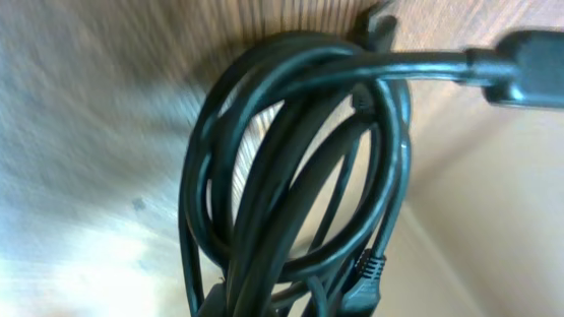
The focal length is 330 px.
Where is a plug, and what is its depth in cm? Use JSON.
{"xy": [530, 47], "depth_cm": 7.6}
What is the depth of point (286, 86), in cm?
8.3
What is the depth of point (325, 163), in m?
0.081
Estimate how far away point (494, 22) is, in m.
0.166
